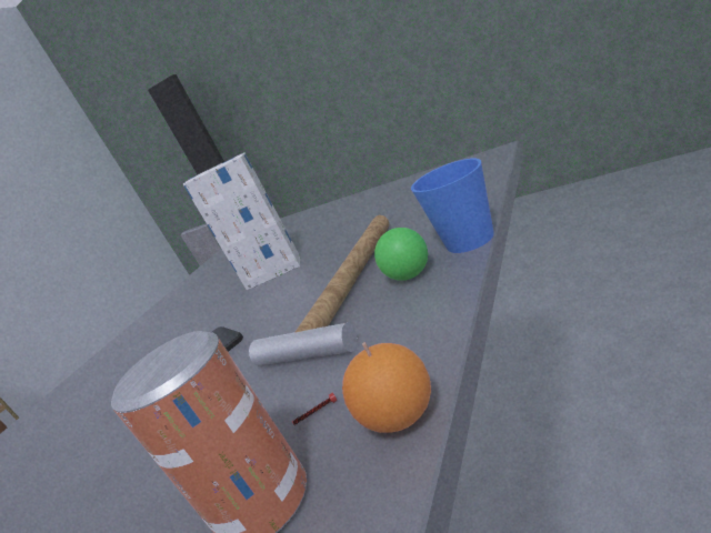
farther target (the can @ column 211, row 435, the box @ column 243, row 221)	the box
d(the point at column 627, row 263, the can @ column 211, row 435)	197 centimetres
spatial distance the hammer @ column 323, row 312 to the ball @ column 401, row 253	10 centimetres
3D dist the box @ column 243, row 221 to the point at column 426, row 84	237 centimetres
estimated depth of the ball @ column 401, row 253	48 centimetres
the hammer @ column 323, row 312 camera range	48 centimetres
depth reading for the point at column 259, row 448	27 centimetres
